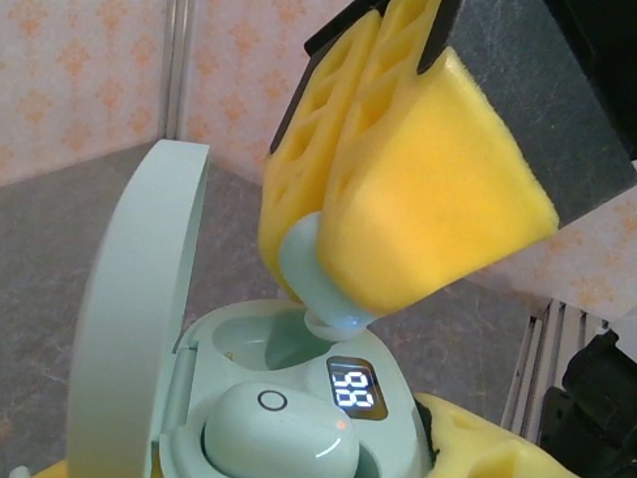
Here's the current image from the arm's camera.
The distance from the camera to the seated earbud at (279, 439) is 0.064 m.
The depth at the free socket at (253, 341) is 0.099 m.
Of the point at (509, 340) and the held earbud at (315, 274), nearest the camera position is the held earbud at (315, 274).
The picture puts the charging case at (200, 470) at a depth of 0.063 m.
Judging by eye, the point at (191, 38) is 0.894 m from the camera.
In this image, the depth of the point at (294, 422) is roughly 0.066 m.
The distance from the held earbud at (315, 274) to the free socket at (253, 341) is 0.025 m.
